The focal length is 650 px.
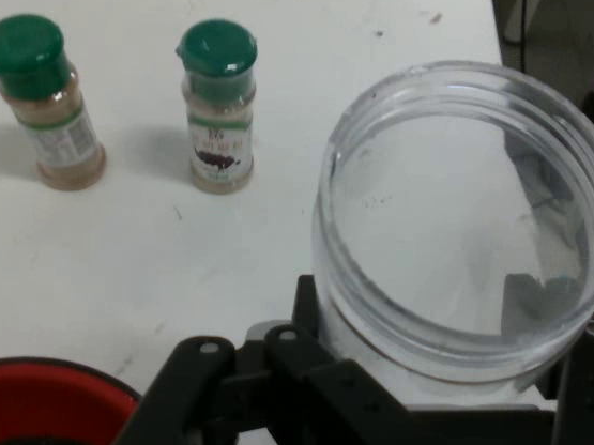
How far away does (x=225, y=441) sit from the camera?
0.137 metres

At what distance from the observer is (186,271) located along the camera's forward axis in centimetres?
36.0

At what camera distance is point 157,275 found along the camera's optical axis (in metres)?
0.358

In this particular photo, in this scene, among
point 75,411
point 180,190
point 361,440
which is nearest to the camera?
point 361,440

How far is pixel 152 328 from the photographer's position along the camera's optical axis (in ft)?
1.122

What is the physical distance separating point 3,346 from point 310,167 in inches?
7.73

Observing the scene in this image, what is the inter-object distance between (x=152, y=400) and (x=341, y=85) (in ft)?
1.137

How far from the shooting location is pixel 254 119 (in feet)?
1.372

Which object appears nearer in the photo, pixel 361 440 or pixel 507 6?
pixel 361 440

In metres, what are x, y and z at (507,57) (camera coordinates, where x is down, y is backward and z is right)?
(-0.308, -1.210, 0.392)

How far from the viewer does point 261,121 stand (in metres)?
0.417

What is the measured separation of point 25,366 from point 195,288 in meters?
0.106

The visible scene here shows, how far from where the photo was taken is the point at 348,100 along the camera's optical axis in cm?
43.0

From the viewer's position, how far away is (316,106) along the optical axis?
426 mm

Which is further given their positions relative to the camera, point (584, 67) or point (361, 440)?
point (584, 67)

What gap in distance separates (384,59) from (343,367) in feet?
1.190

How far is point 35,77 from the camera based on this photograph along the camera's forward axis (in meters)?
0.308

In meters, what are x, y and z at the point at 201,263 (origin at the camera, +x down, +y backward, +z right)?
(0.023, -0.363, -0.053)

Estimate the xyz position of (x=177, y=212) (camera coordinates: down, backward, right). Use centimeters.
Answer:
(-0.6, -37.9, -7.0)

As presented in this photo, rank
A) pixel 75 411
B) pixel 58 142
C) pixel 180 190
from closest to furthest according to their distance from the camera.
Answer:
pixel 75 411
pixel 58 142
pixel 180 190

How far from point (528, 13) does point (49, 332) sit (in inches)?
42.44

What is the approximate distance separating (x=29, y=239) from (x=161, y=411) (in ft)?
0.919

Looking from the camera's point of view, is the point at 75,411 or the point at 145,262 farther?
the point at 145,262
